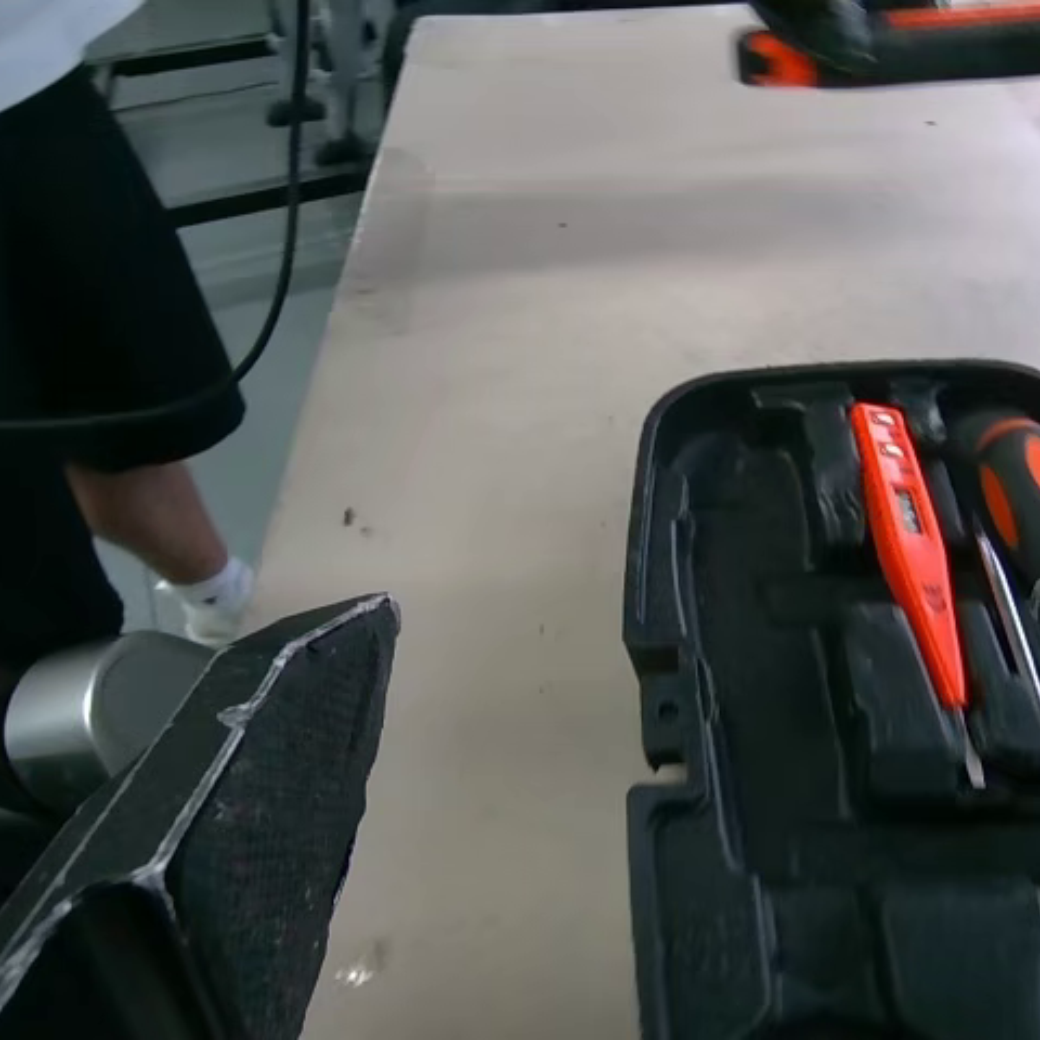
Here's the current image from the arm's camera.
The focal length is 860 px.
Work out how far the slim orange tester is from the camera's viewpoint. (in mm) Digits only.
217
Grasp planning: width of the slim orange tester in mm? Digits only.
17
